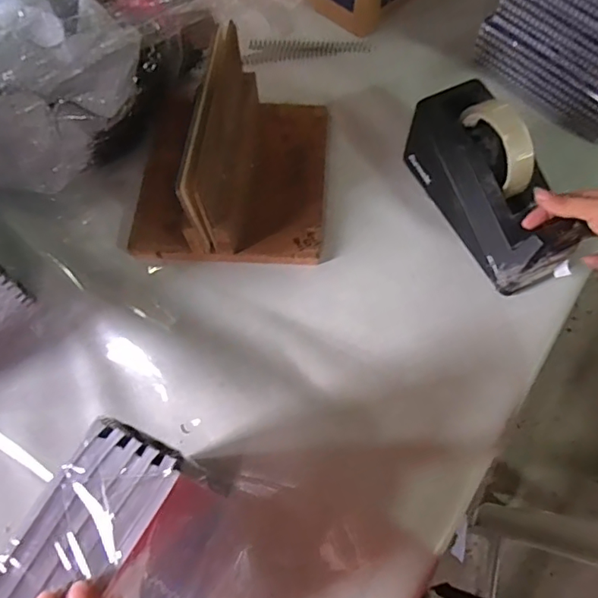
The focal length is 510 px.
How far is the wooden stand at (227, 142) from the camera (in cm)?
53.2
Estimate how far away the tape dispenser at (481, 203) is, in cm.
50.3
